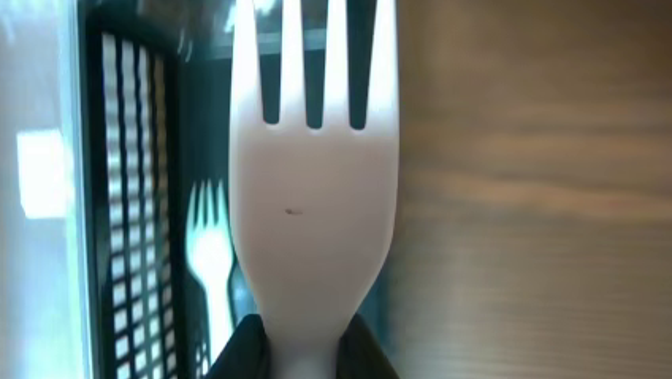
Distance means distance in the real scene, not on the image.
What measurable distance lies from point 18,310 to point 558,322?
0.312 m

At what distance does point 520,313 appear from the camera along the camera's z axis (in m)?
0.280

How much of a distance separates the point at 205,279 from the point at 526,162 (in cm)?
18.2

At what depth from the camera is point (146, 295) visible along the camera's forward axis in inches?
9.78

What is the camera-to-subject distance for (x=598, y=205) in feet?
0.895

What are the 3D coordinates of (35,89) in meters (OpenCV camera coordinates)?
(-0.182, -0.060, 0.295)

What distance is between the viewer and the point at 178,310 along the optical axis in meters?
0.281

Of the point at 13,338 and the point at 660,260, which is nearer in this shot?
the point at 660,260

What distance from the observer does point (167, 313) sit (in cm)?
26.8

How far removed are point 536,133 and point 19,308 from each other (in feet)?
1.040

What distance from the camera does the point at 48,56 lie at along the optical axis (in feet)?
0.962

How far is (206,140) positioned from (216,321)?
9.9 cm

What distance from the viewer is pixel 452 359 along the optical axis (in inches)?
11.21

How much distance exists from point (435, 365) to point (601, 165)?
0.136 metres

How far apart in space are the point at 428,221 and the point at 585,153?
87 mm

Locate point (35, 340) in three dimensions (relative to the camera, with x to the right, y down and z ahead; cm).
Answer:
(-18.4, 9.3, 30.6)

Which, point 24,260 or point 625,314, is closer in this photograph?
point 625,314

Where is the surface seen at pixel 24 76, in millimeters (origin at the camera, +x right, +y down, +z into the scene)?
(-189, -68, 295)

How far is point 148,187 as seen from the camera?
25.1 centimetres

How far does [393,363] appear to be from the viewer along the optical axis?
28.8 centimetres

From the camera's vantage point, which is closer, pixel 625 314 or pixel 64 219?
pixel 625 314
